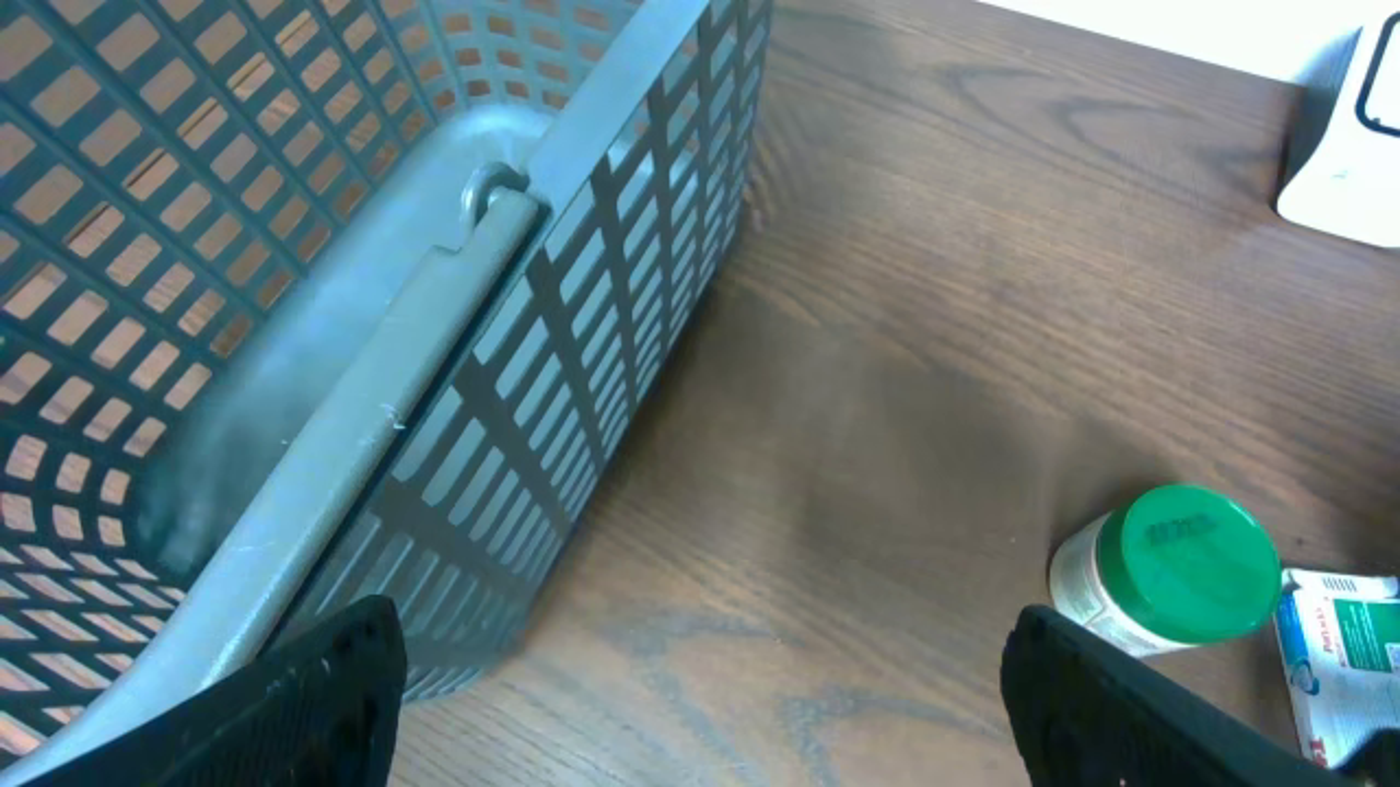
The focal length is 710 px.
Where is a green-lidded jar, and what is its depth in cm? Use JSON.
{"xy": [1164, 576], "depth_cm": 29.7}
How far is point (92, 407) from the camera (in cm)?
37.1
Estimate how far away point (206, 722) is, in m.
0.062
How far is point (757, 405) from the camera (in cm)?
42.9
